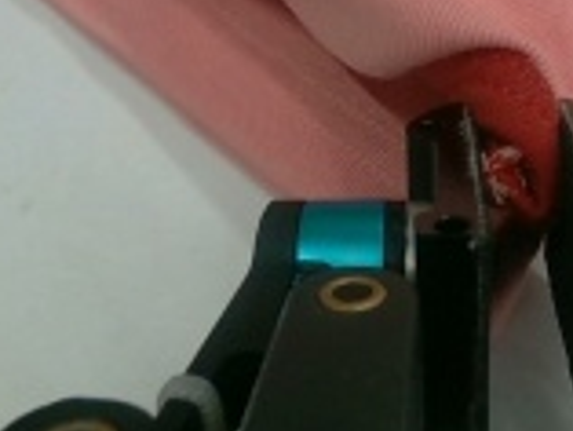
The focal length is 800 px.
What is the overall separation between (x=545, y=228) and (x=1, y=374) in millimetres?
81

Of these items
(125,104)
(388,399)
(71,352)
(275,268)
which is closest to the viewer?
(388,399)

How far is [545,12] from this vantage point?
110 mm

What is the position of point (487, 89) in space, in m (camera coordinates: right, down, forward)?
(0.025, -0.016, 0.098)

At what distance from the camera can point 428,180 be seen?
90mm

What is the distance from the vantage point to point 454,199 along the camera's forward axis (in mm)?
82

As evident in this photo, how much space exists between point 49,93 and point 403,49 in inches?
2.92

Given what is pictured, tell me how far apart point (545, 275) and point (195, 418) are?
4.8cm

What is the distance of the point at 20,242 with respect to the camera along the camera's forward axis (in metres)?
0.137

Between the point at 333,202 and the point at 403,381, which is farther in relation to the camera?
the point at 333,202

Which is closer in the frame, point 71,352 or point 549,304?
point 549,304

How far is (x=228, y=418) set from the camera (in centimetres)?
7.3

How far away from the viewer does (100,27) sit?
0.511 ft

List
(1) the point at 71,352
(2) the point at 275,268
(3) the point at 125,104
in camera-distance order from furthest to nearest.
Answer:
(3) the point at 125,104
(1) the point at 71,352
(2) the point at 275,268

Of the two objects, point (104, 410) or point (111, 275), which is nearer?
point (104, 410)

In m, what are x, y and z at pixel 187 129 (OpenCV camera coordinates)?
(-0.016, -0.015, 0.138)

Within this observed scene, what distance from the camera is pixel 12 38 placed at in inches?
6.39

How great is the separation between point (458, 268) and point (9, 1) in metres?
0.126

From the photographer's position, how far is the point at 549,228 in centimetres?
9.4

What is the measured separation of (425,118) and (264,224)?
0.025 meters

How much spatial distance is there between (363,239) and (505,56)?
3.2cm

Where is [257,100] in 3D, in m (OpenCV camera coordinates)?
(-0.004, -0.019, 0.134)

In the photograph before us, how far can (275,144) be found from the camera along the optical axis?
0.123m
